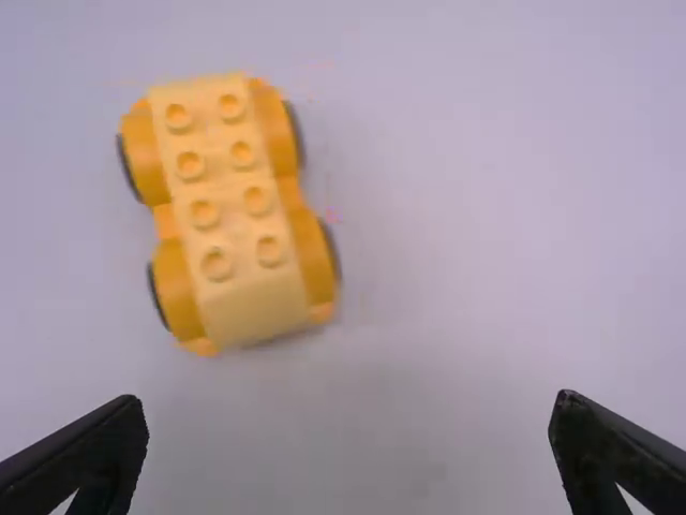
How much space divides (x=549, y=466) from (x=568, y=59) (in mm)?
190

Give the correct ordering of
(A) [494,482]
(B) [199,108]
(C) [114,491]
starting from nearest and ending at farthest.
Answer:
(C) [114,491] < (B) [199,108] < (A) [494,482]

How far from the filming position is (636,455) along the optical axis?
0.067 m

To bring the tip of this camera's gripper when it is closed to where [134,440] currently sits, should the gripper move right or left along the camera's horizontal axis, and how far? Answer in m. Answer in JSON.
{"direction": "left", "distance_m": 0.046}

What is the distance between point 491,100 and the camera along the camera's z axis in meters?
0.197

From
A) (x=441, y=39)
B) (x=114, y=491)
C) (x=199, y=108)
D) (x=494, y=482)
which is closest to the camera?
(x=114, y=491)

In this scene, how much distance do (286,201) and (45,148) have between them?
104 mm

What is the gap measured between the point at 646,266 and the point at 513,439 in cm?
10.3

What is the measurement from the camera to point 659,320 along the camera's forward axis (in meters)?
0.188

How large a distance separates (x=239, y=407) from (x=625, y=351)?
165mm

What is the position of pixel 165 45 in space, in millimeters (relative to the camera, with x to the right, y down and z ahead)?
(-76, -92, 178)

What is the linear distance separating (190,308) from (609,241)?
182mm

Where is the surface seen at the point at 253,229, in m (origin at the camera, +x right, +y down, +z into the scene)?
(-0.027, -0.010, 0.127)

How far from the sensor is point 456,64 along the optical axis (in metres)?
0.197

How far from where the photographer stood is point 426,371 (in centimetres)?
16.8

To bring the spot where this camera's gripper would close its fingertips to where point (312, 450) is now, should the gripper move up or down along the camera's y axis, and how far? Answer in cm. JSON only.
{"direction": "down", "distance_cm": 3.5}

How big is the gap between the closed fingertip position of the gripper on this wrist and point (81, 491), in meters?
0.055

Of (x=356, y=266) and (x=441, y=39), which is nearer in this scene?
(x=356, y=266)

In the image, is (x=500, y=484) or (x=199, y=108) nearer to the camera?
(x=199, y=108)

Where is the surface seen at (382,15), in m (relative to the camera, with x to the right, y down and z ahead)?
(0.018, -0.116, 0.196)

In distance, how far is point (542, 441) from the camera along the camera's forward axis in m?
0.170

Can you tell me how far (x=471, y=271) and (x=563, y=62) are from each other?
0.121 metres

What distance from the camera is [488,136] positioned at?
193mm

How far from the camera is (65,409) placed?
0.146 meters

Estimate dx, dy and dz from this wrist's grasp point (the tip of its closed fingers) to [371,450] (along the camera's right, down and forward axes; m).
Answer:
(0.010, 0.036, 0.064)

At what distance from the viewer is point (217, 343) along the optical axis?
0.134 m

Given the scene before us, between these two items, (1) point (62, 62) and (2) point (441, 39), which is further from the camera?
(2) point (441, 39)
